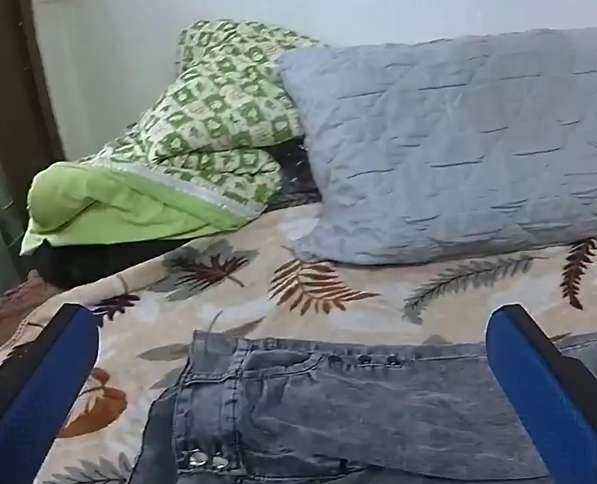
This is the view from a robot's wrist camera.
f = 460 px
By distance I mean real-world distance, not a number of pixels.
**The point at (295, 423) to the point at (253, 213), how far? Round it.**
I'd say 46 cm.

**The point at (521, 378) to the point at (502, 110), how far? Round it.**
I'd say 67 cm.

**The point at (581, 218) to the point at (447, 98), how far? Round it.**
I'd say 29 cm.

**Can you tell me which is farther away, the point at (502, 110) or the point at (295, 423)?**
The point at (502, 110), I'd say.

